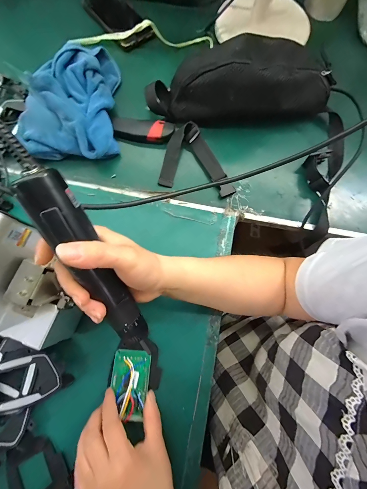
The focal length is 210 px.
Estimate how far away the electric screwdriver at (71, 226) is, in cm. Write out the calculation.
Edges: (29, 173), (137, 340)
Actual span parallel to the image plane ≈ 18.8 cm
Span in pixels = √((137 - 29)² + (340 - 173)²) = 199 px
Depth = focal length × actual span / span in pixels = 210 × 18.8 / 199 = 19.8 cm
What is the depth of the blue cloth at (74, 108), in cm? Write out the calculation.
Edges: (67, 42), (67, 156)
Actual span parallel to the image plane ≈ 19.7 cm
Span in pixels = 156 - 42 = 114 px
Depth = focal length × actual span / span in pixels = 210 × 19.7 / 114 = 36.3 cm
